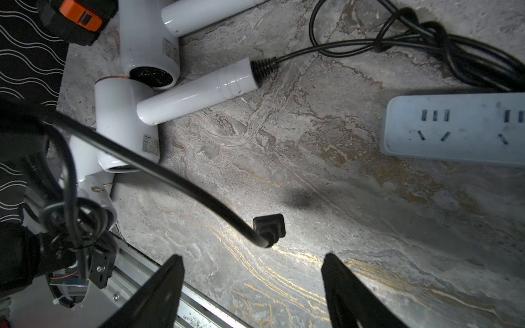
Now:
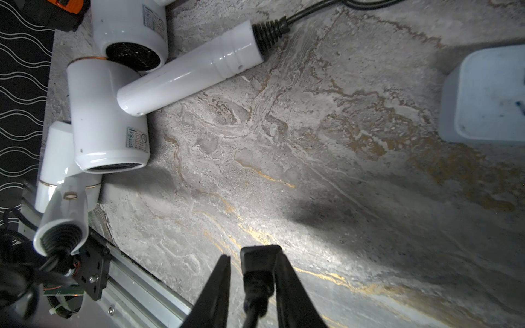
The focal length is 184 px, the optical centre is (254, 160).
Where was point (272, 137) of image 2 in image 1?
[263, 147]
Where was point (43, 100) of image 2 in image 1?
[53, 104]
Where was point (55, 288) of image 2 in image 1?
[61, 278]
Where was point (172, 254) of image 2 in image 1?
[176, 244]
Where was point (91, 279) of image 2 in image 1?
[98, 268]
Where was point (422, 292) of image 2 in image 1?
[368, 264]
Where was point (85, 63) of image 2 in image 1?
[112, 81]
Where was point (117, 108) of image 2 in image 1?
[136, 118]
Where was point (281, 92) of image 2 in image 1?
[271, 112]
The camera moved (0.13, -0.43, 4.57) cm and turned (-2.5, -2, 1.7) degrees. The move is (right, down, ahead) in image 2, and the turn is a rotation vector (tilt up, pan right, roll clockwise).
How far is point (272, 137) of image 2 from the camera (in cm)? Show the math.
In image 1: (263, 147)
Lens distortion: small
Without the rotation = (263, 147) rotated by (2.5, 2, -1.7) degrees = (269, 139)
Disparity in x = 269 - 272 = -3 px, too small to triangulate
Estimated depth ≈ 17.5 cm
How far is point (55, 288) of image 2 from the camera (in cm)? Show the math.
In image 1: (61, 278)
Lens distortion: small, but non-square pixels can throw off triangulation
Estimated depth ≈ 29.7 cm
